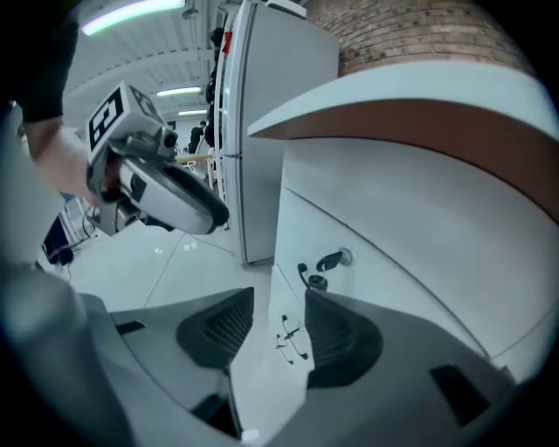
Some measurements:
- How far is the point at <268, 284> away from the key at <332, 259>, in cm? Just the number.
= 74.4
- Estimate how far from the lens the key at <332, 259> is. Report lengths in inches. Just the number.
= 4.6
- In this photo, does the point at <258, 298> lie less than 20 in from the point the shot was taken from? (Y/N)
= N
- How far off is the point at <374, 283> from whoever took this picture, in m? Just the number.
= 0.091
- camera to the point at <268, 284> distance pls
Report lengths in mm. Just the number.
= 769
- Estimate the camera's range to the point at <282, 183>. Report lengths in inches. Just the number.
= 9.1
